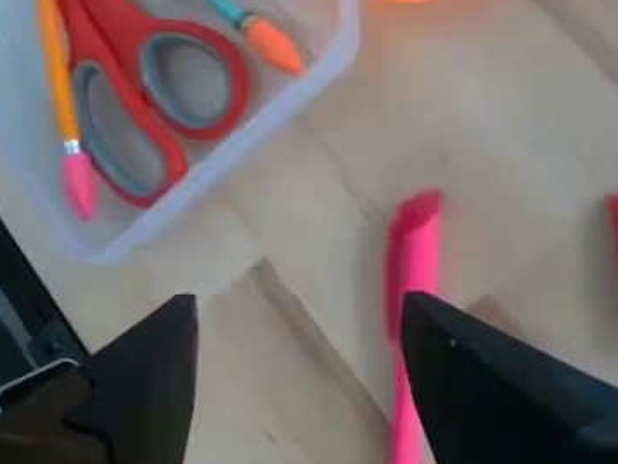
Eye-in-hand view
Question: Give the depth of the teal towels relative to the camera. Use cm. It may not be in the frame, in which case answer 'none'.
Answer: none

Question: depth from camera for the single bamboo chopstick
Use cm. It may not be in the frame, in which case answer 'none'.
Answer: none

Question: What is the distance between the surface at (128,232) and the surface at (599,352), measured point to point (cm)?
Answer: 17.6

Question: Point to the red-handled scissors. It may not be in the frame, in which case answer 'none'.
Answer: (132,63)

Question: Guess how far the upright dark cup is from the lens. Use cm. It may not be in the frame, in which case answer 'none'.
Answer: none

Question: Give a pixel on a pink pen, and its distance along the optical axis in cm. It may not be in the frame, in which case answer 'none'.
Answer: (404,447), 20.6 centimeters

